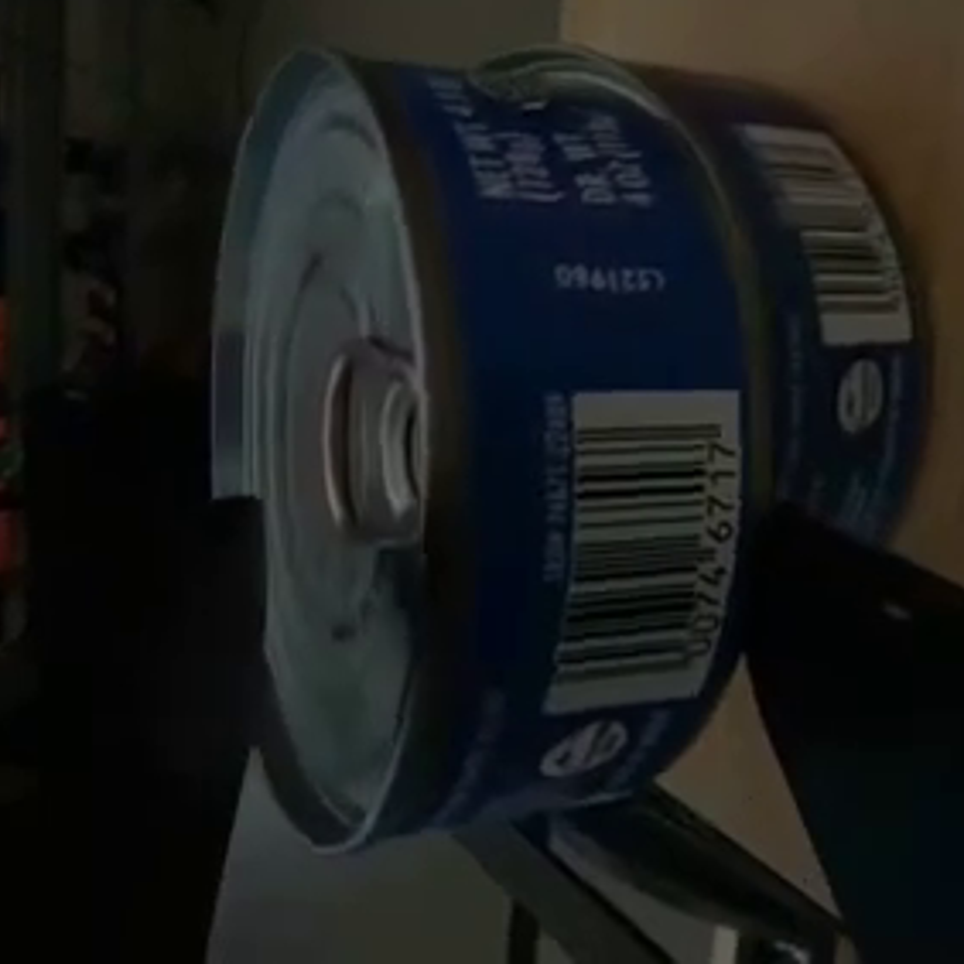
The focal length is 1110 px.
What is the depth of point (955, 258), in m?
0.129
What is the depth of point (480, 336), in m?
0.099
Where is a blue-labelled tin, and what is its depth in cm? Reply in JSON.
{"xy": [500, 432], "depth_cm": 9.8}
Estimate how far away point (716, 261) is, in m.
0.111
